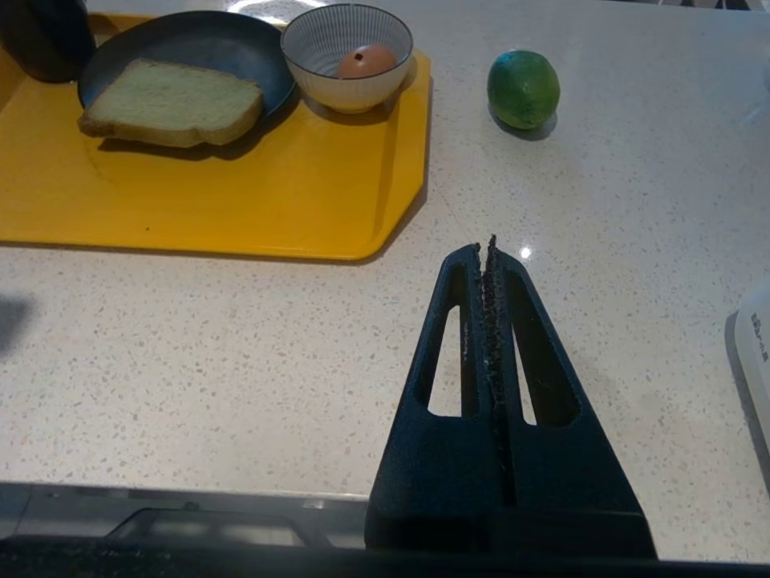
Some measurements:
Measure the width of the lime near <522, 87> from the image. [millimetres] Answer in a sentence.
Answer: A grasp on the lime near <522, 87> requires a jaw opening of about 66 mm.
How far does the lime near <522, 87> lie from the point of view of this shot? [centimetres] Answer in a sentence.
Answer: From the viewpoint of this photo, the lime near <522, 87> is 45.7 cm away.
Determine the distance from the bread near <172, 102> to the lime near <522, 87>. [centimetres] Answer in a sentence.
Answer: The bread near <172, 102> and the lime near <522, 87> are 30.6 cm apart.
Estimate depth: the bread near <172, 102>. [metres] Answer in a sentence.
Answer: The distance between the lens and the bread near <172, 102> is 0.448 m.
